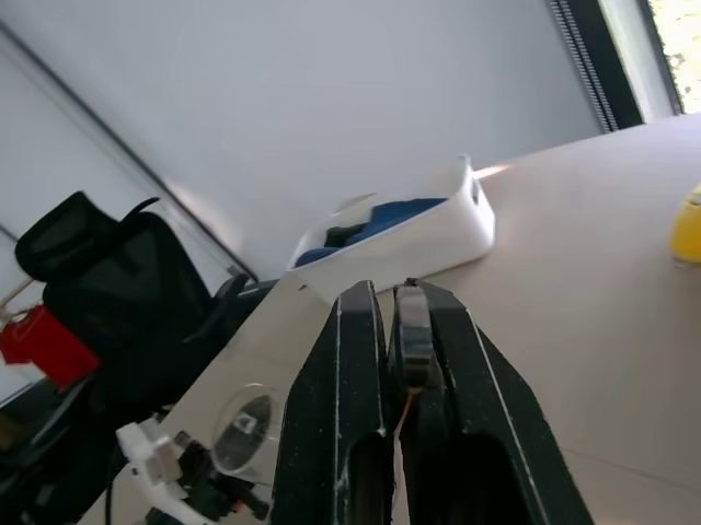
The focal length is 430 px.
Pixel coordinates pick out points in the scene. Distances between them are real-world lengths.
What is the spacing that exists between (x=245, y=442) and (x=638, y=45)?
712 millimetres

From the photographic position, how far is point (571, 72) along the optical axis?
648 millimetres

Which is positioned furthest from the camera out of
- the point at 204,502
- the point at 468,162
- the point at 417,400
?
the point at 468,162

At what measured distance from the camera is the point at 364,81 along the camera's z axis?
838 mm

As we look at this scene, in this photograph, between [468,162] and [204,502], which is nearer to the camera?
[204,502]

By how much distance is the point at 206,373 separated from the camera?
0.745 m

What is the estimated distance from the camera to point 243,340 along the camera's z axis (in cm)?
74.7

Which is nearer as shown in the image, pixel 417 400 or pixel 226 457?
pixel 417 400

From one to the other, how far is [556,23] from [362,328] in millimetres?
709

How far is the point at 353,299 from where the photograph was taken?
81mm

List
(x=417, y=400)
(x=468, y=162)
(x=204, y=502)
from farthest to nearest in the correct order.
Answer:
(x=468, y=162)
(x=204, y=502)
(x=417, y=400)

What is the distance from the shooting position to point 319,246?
2.051 ft

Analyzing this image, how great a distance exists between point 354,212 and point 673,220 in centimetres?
36.2

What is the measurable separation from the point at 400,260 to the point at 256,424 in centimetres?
24.9

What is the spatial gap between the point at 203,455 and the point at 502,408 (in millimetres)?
325

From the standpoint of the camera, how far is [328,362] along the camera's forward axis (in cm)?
6.8

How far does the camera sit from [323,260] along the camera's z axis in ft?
1.802

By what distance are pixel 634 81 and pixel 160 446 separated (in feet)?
2.349

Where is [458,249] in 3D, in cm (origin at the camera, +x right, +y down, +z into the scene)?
(12.4, -1.5, 47.4)

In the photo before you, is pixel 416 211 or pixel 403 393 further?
pixel 416 211

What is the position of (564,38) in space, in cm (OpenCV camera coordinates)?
(31.5, -32.2, 61.6)

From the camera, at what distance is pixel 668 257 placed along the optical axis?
0.323m

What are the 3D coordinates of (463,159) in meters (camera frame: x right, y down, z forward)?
(0.133, -0.117, 0.484)
